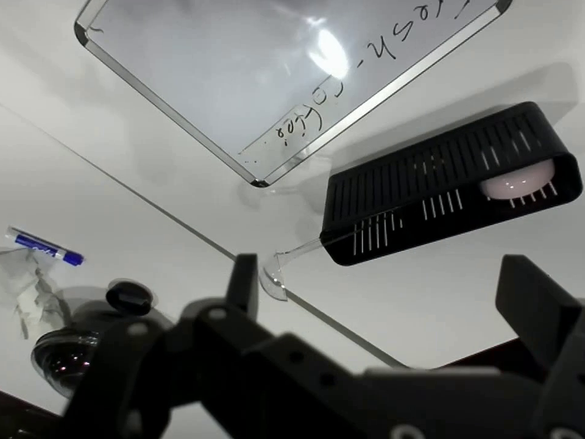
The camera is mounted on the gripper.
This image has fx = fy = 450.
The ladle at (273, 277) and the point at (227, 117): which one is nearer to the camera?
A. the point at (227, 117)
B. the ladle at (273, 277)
A
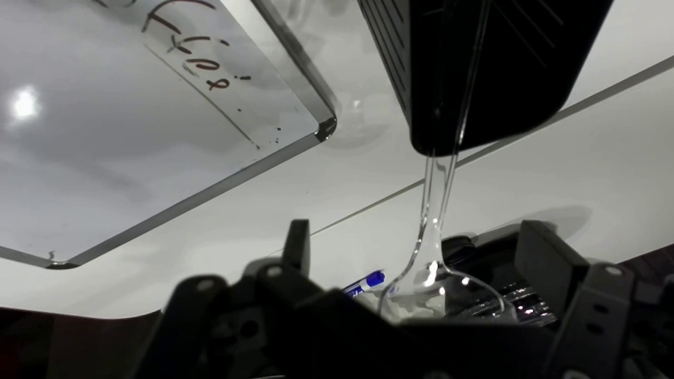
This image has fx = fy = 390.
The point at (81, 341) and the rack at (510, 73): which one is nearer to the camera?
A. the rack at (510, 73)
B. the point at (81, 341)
A
